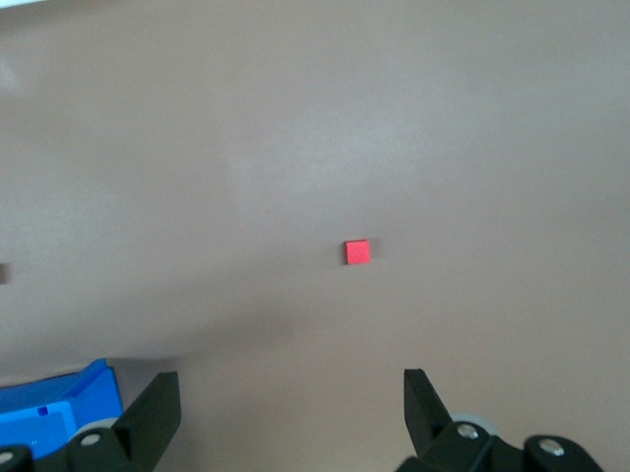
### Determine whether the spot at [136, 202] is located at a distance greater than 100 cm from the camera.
no

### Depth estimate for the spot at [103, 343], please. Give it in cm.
~65.9 cm

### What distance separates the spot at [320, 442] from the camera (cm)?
~69.2 cm

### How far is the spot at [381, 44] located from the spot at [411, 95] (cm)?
~9.6 cm

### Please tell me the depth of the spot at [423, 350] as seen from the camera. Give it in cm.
~67.9 cm

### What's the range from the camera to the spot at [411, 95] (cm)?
~62.8 cm

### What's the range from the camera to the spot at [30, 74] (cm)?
~60.5 cm

